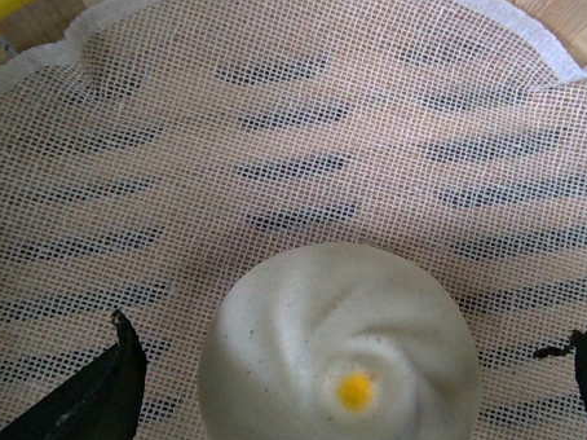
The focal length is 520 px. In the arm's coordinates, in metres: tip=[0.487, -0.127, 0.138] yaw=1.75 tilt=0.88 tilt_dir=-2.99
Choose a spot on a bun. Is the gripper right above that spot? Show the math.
Bun: at (339, 385)
Spot straight below the gripper: (354, 353)
Offset right in the picture ≈ -0.005 m
Offset up in the picture ≈ -0.007 m
Picture right, in the arm's axes = (cos(yaw), sin(yaw)) = (cos(1.75), sin(1.75)) = (-0.178, 0.984)
Picture up, in the arm's axes = (-sin(yaw), cos(yaw)) = (-0.984, -0.178)
Move = offset right × picture right + offset up × picture up = -0.005 × (-0.178, 0.984) + (-0.007) × (-0.984, -0.178) = (0.008, -0.004) m
Goal = tip + move = (0.487, -0.127) + (0.008, -0.004) = (0.495, -0.131) m
Length of the move = √(0.008² + (-0.004)²) = 0.009 m
Lined up (within 0.02 m)? 0.009 < 0.02, so yes
